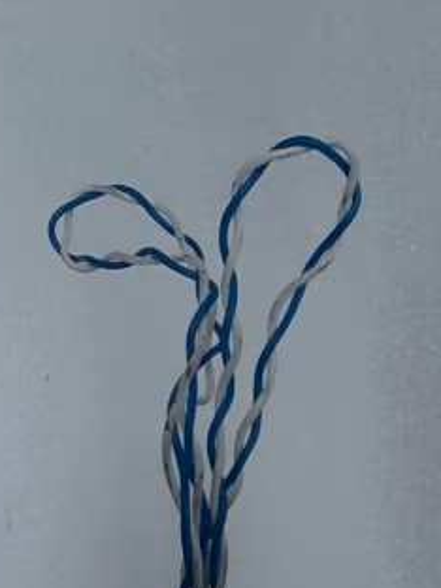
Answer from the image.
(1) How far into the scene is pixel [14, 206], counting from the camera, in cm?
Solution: 17.8 cm
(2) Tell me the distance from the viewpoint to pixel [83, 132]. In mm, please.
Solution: 176 mm
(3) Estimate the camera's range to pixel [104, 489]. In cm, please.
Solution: 18.0 cm
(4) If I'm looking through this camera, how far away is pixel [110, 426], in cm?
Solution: 17.9 cm
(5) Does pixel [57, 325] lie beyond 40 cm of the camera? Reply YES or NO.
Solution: NO
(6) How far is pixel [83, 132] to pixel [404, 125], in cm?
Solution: 7.1 cm
